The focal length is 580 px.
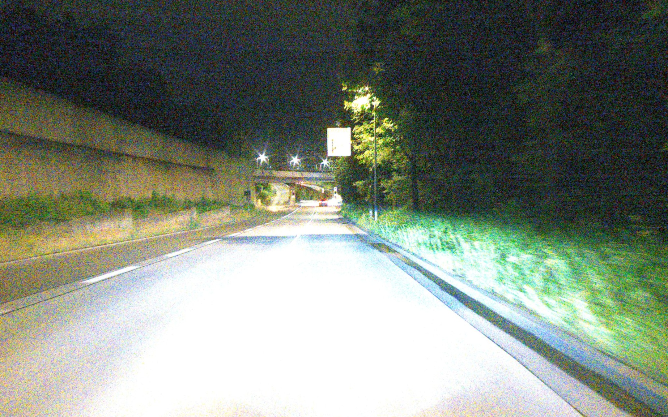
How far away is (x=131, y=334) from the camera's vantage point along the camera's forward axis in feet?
22.9

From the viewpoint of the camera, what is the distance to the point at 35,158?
23.9m

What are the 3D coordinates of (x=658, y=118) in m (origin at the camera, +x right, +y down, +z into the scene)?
(4.50, -1.19, 8.08)

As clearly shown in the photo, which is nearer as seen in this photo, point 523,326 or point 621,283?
point 523,326

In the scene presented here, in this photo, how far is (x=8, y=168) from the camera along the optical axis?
21.8 m

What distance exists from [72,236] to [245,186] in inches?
2224

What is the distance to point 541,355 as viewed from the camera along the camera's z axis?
6.10 metres

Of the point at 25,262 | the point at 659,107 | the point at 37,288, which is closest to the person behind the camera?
the point at 659,107

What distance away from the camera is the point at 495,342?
21.9ft

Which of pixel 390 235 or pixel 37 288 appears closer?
pixel 37 288

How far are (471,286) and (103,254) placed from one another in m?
12.5

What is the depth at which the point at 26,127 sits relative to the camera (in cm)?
2358

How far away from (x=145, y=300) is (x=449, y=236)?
12.3m

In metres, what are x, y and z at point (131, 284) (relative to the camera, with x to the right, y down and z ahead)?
(-3.96, 1.41, 11.44)

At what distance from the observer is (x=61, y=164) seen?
2625cm

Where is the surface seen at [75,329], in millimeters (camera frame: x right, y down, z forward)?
(-3211, 1428, 7272)

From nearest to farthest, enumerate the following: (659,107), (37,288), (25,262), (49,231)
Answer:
1. (659,107)
2. (37,288)
3. (25,262)
4. (49,231)

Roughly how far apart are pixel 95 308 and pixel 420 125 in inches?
471

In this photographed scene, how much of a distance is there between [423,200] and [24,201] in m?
19.6

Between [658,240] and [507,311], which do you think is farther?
[658,240]

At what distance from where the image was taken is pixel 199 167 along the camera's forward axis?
55180 millimetres

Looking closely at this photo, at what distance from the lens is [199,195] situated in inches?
2133

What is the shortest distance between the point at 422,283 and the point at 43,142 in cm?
1935
